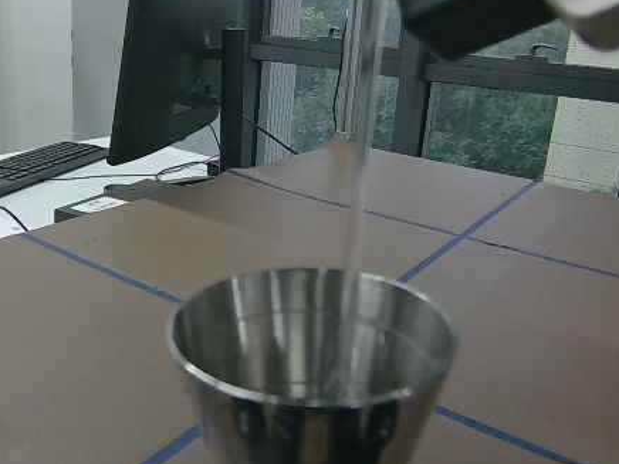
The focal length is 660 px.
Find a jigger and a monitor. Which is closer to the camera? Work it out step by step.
Jigger: pixel (313, 386), depth ~ 13.9 cm
Monitor: pixel (181, 46), depth ~ 108.9 cm
Compare the depths: 13.9 < 108.9
Answer: jigger
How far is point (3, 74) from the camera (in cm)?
255.2
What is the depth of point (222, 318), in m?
0.132
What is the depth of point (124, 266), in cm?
71.2
